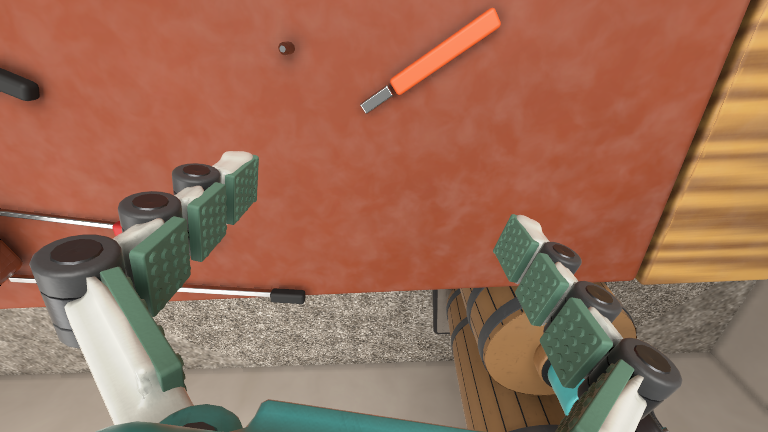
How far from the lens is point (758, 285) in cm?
160.5

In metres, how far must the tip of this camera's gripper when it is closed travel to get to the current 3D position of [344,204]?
0.423

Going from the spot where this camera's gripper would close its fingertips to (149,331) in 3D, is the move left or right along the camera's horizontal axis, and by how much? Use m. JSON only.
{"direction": "left", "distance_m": 0.044}

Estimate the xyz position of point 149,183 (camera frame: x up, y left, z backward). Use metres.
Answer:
(0.056, 0.405, -0.552)

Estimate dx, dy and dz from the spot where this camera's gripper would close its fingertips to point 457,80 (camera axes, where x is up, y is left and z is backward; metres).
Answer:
(0.191, -0.106, -0.312)

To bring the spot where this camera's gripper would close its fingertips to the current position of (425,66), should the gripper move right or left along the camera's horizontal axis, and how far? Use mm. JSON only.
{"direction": "right", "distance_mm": 57}

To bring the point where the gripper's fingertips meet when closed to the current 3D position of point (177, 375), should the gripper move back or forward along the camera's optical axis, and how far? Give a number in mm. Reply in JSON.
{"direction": "back", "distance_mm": 93}

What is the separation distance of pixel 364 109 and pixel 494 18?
20.6 centimetres

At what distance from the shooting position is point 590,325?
0.094 m

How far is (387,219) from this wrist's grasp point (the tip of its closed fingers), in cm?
43.1

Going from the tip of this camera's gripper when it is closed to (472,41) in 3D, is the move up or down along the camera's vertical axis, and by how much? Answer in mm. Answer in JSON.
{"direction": "up", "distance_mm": 227}

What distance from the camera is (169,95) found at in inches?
18.83

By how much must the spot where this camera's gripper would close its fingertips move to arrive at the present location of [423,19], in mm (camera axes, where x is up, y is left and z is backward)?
(256, -52, -275)

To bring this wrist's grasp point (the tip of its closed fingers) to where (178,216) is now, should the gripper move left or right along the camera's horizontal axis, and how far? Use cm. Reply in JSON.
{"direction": "left", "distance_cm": 6.0}

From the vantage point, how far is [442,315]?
154.5cm

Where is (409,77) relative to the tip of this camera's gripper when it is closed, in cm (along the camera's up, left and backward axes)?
(18.9, -3.5, -29.8)

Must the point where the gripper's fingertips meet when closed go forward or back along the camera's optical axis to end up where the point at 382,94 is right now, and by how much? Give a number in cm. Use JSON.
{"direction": "forward", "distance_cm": 31.5}

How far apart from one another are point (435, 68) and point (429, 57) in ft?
0.054

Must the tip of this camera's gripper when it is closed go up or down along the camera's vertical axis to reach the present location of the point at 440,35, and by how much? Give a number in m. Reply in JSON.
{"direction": "up", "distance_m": 0.240}
